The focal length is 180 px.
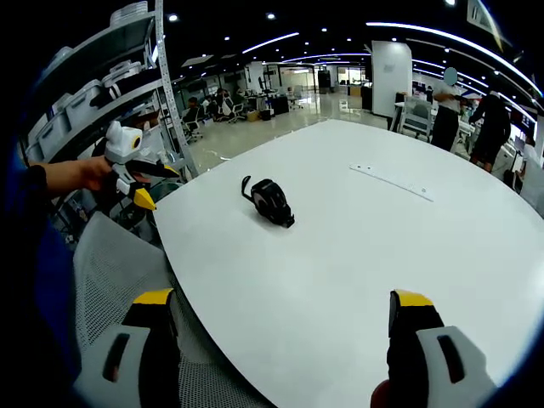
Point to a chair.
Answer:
[102, 246]

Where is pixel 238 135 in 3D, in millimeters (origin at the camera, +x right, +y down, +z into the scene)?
(-926, -1672, 3816)

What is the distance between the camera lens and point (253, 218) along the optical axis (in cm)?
42.4

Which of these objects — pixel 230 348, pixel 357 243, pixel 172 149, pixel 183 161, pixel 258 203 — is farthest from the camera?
pixel 172 149

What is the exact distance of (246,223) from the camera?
413mm

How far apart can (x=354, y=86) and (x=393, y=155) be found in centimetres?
621.4

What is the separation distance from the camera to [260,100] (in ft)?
15.26

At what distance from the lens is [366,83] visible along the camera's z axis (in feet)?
13.37

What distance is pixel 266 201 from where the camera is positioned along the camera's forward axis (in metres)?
0.37

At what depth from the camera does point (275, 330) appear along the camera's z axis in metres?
0.23

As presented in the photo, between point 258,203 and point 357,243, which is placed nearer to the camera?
point 357,243

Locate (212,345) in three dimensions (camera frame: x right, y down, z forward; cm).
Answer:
(-10.8, 22.3, 21.8)

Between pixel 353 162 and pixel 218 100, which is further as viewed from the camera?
pixel 218 100

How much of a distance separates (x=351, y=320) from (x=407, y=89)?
5.49m

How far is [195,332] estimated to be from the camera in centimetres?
23.3

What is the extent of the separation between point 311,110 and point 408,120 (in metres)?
3.41

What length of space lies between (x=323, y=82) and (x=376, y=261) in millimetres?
7107

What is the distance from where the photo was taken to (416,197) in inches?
15.74
